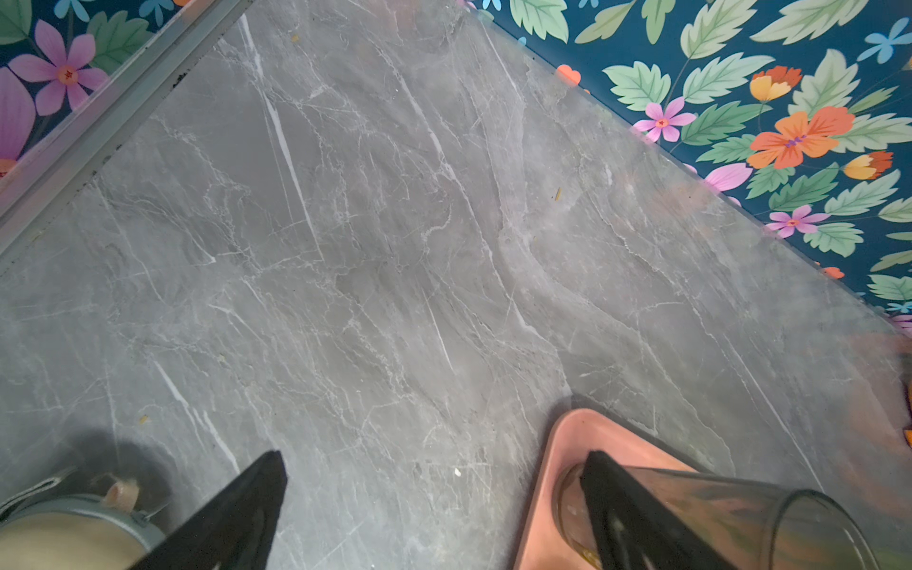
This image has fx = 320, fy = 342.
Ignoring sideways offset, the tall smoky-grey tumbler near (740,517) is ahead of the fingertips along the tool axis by 0.8 in.
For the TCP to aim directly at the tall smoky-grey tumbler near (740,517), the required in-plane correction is 5.2 in to the right and 2.3 in down.
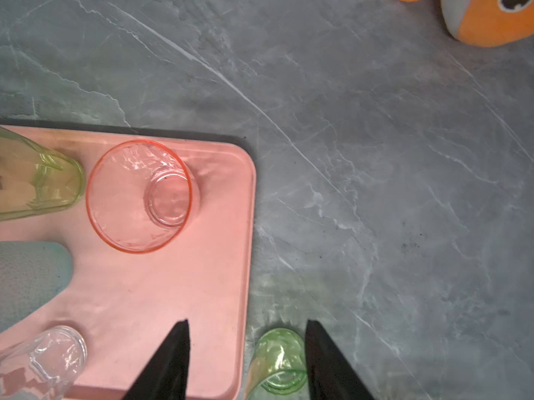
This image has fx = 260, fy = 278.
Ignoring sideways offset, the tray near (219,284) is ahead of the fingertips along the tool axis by 5.8 in.
